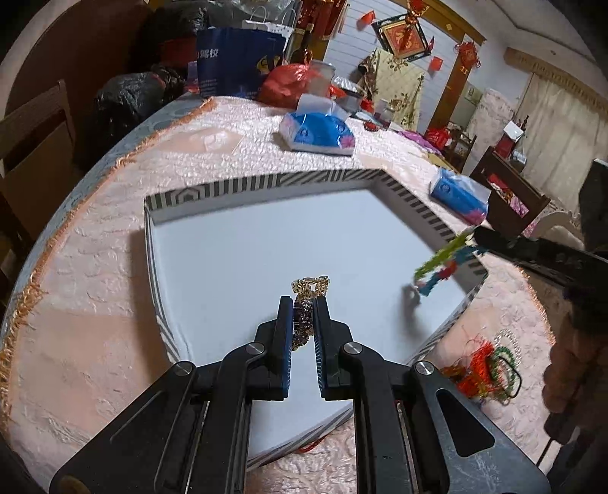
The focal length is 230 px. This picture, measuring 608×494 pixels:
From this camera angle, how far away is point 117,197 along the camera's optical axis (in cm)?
21.8

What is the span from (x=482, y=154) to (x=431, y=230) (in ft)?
11.346

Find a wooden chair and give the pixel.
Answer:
(34,125)

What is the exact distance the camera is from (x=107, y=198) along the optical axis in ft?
0.700

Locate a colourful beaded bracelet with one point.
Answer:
(441,268)

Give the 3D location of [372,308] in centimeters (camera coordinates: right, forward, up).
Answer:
(6.5, 20.0, -5.4)

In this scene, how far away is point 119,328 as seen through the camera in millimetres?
131

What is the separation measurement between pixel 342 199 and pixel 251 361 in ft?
0.884

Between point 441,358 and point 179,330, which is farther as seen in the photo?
point 441,358

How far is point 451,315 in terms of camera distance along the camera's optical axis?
0.211 metres

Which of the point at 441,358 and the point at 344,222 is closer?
the point at 441,358

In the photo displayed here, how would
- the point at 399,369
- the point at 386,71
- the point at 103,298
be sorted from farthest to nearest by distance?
the point at 386,71
the point at 103,298
the point at 399,369

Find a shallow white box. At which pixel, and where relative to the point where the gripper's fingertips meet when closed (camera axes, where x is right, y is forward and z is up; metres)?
(236, 236), offset (-0.062, 0.090, 0.047)

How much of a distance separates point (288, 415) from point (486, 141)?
3839 mm

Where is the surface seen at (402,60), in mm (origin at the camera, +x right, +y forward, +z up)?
(1230, 1930, 2261)

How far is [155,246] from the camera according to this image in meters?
0.187

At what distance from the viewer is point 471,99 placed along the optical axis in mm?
2305

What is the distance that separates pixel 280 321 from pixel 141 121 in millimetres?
738

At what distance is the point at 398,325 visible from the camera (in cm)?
19.4

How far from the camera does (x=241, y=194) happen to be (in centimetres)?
24.5
